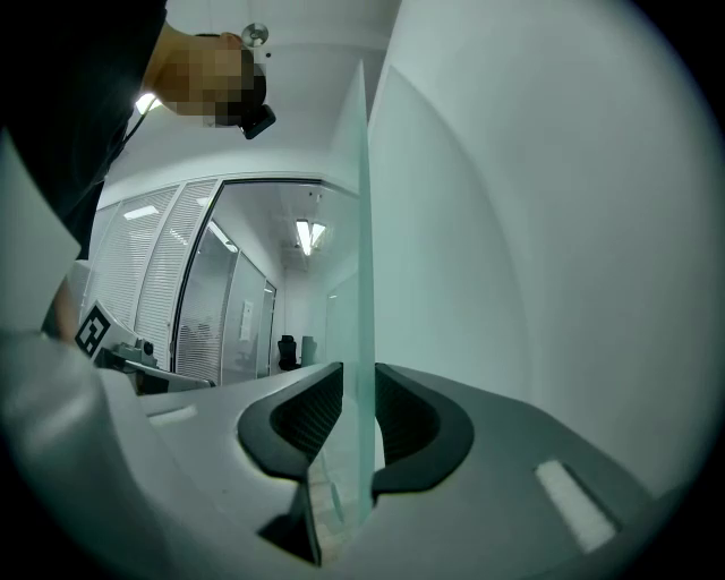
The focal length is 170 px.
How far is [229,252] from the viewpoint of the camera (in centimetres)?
180.5

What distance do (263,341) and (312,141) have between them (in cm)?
329.1

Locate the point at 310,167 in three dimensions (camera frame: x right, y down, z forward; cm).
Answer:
(-39.4, -89.5, 113.1)

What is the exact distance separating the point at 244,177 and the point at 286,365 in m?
3.464

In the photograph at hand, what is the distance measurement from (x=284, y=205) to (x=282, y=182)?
2093 mm

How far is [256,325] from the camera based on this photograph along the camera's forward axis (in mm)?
2653

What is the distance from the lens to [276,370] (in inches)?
131.22

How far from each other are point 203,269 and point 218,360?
104.1 cm

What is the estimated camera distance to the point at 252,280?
8.129 feet

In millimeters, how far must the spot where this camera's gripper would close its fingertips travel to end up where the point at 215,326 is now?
2230

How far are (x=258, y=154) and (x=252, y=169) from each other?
206 millimetres

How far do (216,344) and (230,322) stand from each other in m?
0.383

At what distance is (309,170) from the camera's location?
111.9 cm

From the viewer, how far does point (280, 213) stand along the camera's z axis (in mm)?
3020

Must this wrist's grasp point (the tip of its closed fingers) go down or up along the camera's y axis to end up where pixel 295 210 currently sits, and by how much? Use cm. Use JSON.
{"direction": "up", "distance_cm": 146.2}

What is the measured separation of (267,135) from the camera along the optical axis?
47.34 inches

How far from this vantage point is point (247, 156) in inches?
42.58

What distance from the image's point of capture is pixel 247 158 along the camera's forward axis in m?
1.078

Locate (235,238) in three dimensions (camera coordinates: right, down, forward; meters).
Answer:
(-1.686, -0.598, 1.915)

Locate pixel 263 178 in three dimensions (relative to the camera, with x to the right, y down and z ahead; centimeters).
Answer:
(-73.1, -77.8, 103.8)

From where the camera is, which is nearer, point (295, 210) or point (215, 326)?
point (215, 326)
